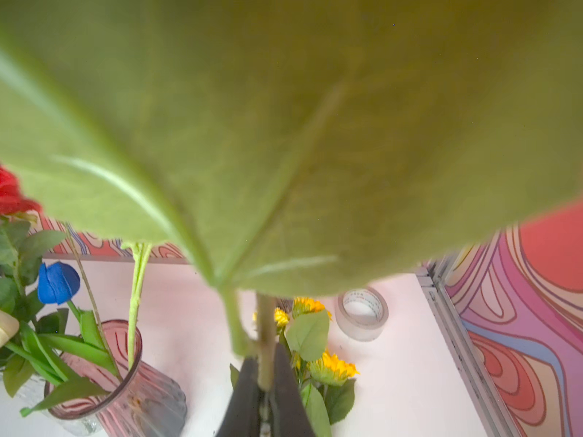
Q1. does pixel x=159, y=392 sit closer to the lens than pixel x=501, y=325 does
Answer yes or no.
A1. yes

Q2. does pixel x=539, y=360 sit closer to the lens than pixel x=500, y=309 does
Answer yes or no.
A2. yes

Q3. the camera and pixel x=530, y=232 less than 20 cm apart? Answer yes or no.
A3. no

Q4. Work out how far pixel x=338, y=417 is from the camera's viewpoint.
A4. approximately 40.2 cm

Q5. how far away is pixel x=538, y=392 from the camera in this shot
A5. approximately 40.0 cm

Q6. I'd like to know the distance between pixel x=159, y=392 and pixel x=538, y=392.
A6. approximately 55.9 cm

